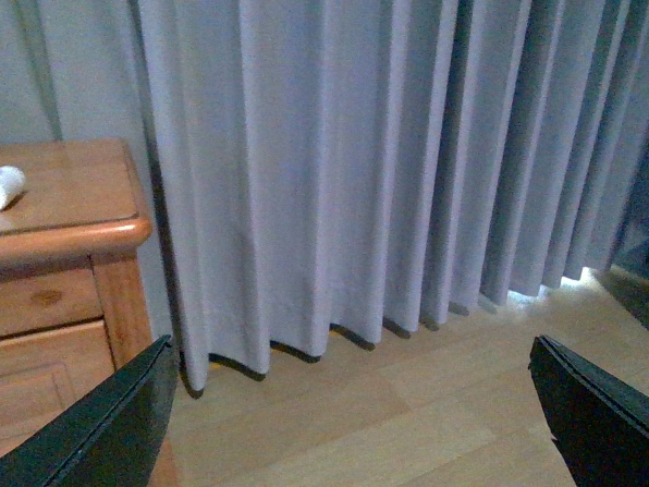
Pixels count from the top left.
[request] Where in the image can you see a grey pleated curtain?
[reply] x=347, y=163
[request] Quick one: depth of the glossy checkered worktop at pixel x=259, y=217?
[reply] Not in view
